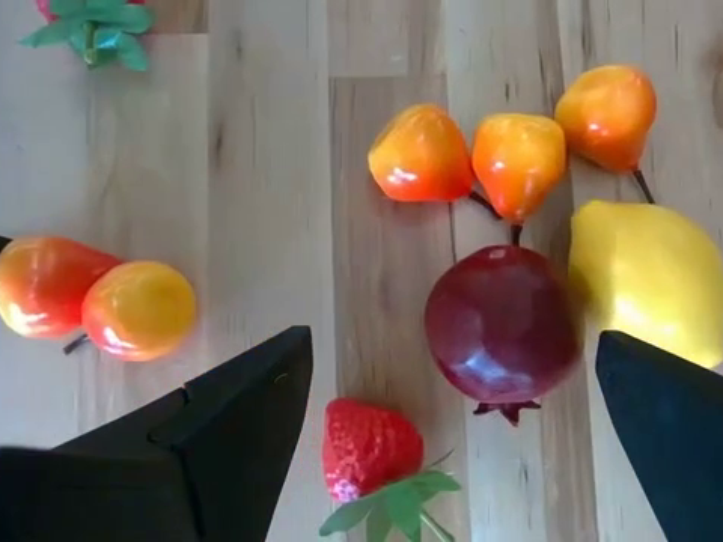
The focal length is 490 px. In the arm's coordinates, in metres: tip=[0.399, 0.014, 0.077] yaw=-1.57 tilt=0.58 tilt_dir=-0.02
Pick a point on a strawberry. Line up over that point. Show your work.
Strawberry: pixel (369, 450)
Going straight down, the gripper lands at: (450, 365)
Error right in the image ≈ -0.023 m
Error up in the image ≈ -0.024 m
Image right, in the arm's axes = (cos(yaw), sin(yaw)) = (cos(-1.57), sin(-1.57)) = (0.001, -1.000)
Image up, in the arm's axes = (-sin(yaw), cos(yaw)) = (1.000, 0.001)
Move = error right * image right + error up * image up = -0.023 * (0.001, -1.000) + (-0.024) * (1.000, 0.001) = (-0.024, 0.023) m
Target = tip + move = (0.399, 0.014) + (-0.024, 0.023) = (0.375, 0.037) m
Length of the move = sqrt((-0.024)^2 + 0.023^2) = 0.033 m
Lined up before the move (within 0.02 m)? 0.033 >= 0.02, so no
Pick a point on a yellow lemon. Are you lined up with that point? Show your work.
Yellow lemon: pixel (651, 279)
Going straight down, the gripper lands at: (450, 365)
Error right in the image ≈ 0.058 m
Error up in the image ≈ 0.024 m
Image right, in the arm's axes = (cos(yaw), sin(yaw)) = (cos(-1.57), sin(-1.57)) = (0.001, -1.000)
Image up, in the arm's axes = (-sin(yaw), cos(yaw)) = (1.000, 0.001)
Move = error right * image right + error up * image up = 0.058 * (0.001, -1.000) + 0.024 * (1.000, 0.001) = (0.024, -0.058) m
Target = tip + move = (0.399, 0.014) + (0.024, -0.058) = (0.423, -0.044) m
Length of the move = sqrt(0.024^2 + (-0.058)^2) = 0.063 m
Lined up (within 0.02 m)? 0.063 >= 0.02, so no
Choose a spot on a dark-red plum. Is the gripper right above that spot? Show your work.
Dark-red plum: pixel (502, 327)
Going straight down, the gripper lands at: (450, 365)
Error right in the image ≈ 0.014 m
Error up in the image ≈ 0.010 m
Image right, in the arm's axes = (cos(yaw), sin(yaw)) = (cos(-1.57), sin(-1.57)) = (0.001, -1.000)
Image up, in the arm's axes = (-sin(yaw), cos(yaw)) = (1.000, 0.001)
Move = error right * image right + error up * image up = 0.014 * (0.001, -1.000) + 0.010 * (1.000, 0.001) = (0.010, -0.014) m
Target = tip + move = (0.399, 0.014) + (0.010, -0.014) = (0.409, 0.000) m
Length of the move = sqrt(0.010^2 + (-0.014)^2) = 0.017 m
Lined up (within 0.02 m)? 0.017 < 0.02, so yes
